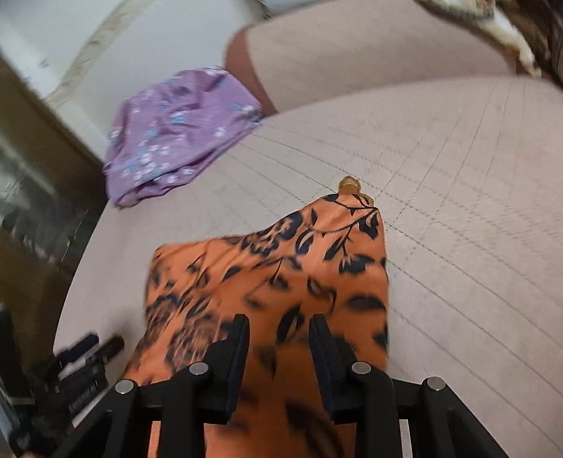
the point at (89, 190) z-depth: 95 centimetres
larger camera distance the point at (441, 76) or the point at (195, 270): The point at (441, 76)
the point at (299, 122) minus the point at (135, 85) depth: -33 centimetres
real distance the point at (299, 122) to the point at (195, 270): 35 centimetres
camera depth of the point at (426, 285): 19 centimetres
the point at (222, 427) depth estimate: 13 centimetres
